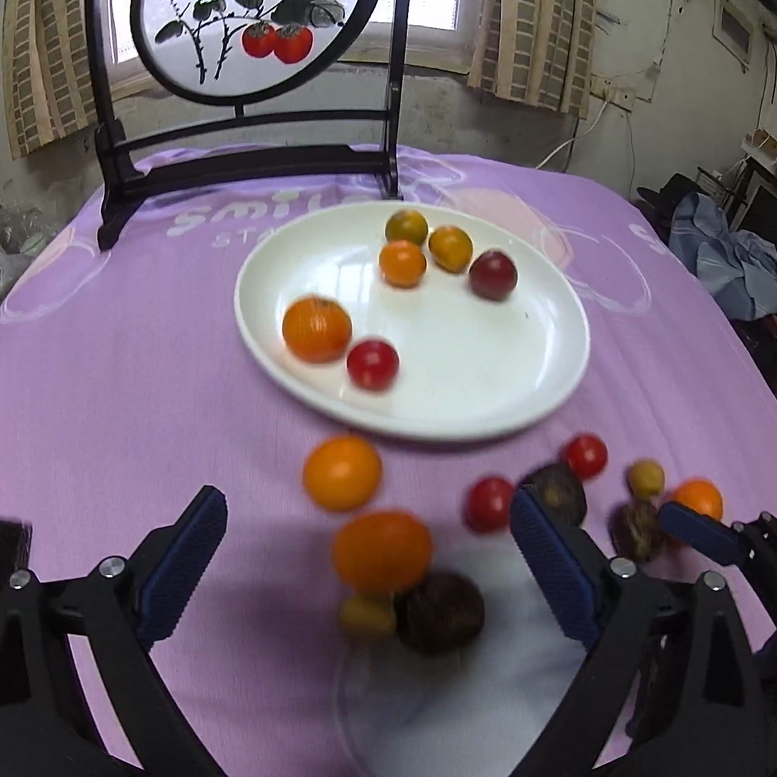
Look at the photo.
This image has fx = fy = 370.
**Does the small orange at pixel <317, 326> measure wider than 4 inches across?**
no

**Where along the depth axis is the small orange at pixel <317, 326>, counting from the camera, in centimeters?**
21.3 centimeters or so.

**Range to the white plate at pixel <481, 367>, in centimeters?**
The white plate at pixel <481, 367> sits about 24.3 centimeters away.

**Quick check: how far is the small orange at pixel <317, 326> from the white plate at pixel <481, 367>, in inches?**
~4.4 inches

